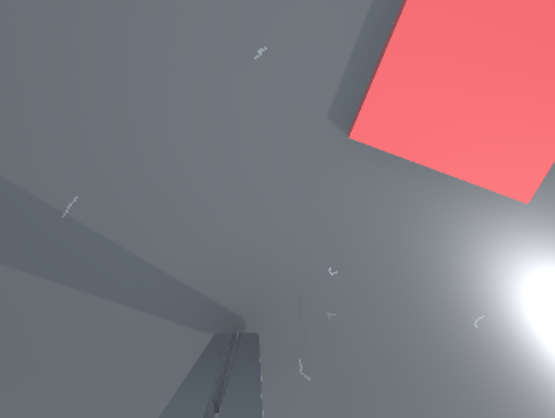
Say the depth of the tile seen at x=493, y=56.
About 9.8 cm.
Say the depth of the spot at x=226, y=319.
About 14.8 cm.
Say the depth of the spot at x=511, y=402.
About 16.3 cm.
Say the depth of the spot at x=394, y=364.
About 15.5 cm.
